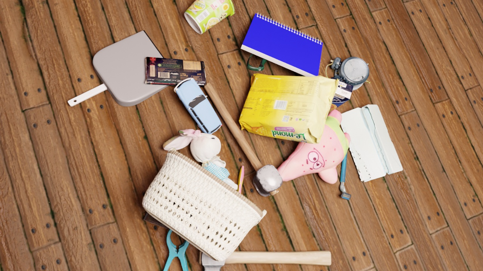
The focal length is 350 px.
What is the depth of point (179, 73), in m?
0.882
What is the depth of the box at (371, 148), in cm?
94.4
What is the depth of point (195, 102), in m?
0.829
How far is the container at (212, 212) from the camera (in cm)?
73.0
